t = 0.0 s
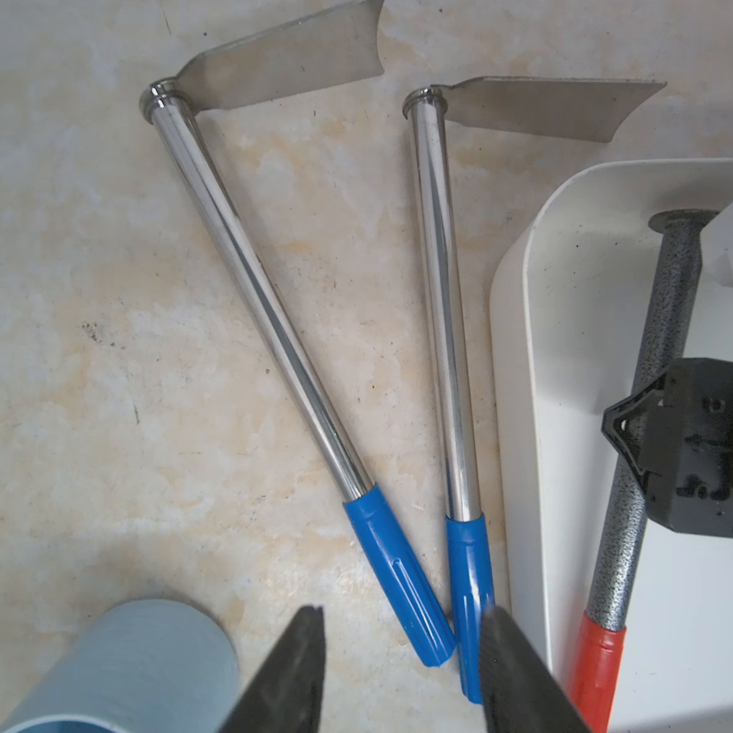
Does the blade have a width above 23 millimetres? yes
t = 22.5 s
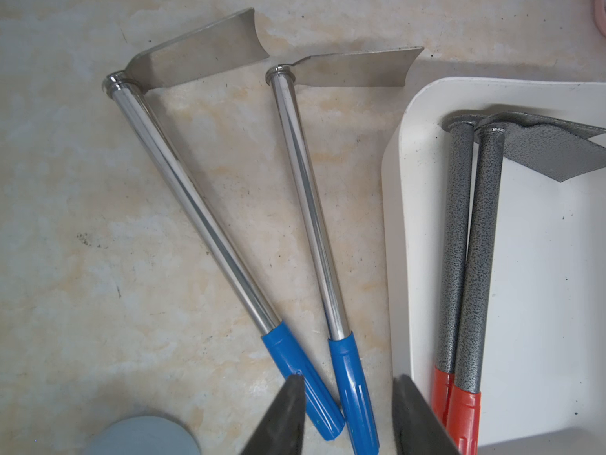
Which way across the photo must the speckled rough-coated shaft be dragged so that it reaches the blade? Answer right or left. left
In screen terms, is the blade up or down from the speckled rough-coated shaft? up
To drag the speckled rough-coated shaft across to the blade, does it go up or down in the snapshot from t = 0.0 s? up
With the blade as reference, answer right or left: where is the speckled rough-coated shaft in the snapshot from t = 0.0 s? right
